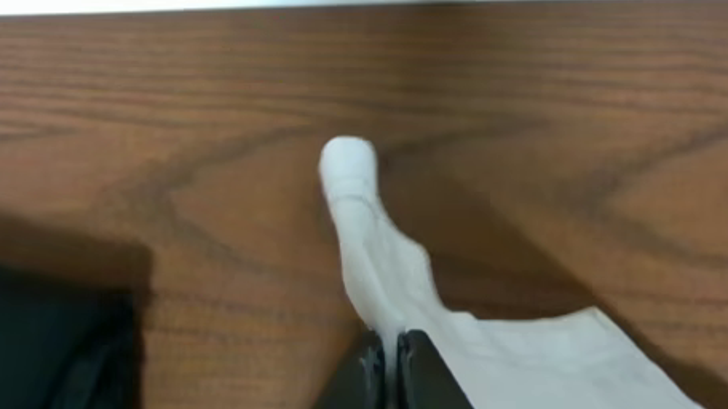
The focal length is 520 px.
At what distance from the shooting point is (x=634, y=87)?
0.238 meters

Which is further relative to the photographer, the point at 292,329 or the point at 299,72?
the point at 299,72

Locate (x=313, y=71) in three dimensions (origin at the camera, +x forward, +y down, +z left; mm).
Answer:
(251, -65, 24)

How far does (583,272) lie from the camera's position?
22.1 centimetres

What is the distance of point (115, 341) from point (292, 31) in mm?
159

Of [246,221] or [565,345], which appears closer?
[565,345]

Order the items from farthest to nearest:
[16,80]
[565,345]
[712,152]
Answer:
1. [16,80]
2. [712,152]
3. [565,345]

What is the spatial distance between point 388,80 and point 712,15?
0.167 m

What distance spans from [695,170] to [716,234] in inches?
1.17

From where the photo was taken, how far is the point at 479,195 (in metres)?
0.231

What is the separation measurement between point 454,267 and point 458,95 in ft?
0.268

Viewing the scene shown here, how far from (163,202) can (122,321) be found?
0.187ft

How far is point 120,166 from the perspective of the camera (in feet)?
0.808

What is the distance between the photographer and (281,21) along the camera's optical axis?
10.22 inches

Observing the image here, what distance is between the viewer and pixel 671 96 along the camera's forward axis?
235 mm

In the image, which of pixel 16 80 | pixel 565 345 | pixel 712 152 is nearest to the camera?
pixel 565 345

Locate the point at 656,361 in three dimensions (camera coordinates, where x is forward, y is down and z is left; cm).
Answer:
(21.0, 6.5, -12.1)

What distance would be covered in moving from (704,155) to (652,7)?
8.0cm

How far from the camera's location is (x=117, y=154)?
24.8cm

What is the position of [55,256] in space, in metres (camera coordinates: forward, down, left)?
(0.239, 0.023, 0.137)

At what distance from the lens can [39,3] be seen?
26.6cm

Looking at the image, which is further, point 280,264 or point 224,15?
point 224,15

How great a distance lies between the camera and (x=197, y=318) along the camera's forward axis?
0.749ft
